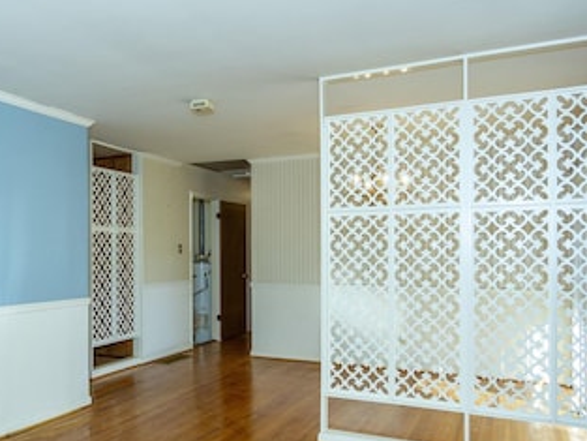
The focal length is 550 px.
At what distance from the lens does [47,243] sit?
4171 mm

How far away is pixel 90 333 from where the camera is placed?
484 cm

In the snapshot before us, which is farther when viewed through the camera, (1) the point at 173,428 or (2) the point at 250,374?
(2) the point at 250,374

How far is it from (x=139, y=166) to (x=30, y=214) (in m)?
2.34

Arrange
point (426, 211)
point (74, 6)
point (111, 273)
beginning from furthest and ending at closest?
point (111, 273) → point (426, 211) → point (74, 6)

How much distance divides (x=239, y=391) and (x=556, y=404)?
8.85 ft

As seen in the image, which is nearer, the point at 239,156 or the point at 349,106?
the point at 349,106

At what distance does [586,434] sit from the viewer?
4.21 metres

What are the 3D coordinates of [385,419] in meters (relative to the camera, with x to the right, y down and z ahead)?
(0.69, 1.56, 4.40)

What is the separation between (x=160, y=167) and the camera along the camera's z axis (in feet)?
21.9

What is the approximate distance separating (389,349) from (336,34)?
1953 mm

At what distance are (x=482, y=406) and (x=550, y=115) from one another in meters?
1.75

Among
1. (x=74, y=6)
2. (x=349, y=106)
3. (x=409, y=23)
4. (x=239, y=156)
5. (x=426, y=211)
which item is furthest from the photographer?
(x=239, y=156)

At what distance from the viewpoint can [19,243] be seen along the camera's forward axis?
3.88 meters

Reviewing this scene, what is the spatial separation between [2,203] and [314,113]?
264 cm

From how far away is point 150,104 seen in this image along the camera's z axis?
4306mm

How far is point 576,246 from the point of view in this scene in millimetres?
3467

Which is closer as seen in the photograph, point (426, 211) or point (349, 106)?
point (426, 211)

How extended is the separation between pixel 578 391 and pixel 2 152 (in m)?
4.01

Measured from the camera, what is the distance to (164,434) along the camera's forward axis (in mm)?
3794

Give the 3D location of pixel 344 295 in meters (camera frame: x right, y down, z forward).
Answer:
(0.35, 0.58, 4.25)

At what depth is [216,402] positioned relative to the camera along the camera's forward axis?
4.70 meters

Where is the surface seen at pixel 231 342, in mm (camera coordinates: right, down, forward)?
(-923, 1769, 7819)
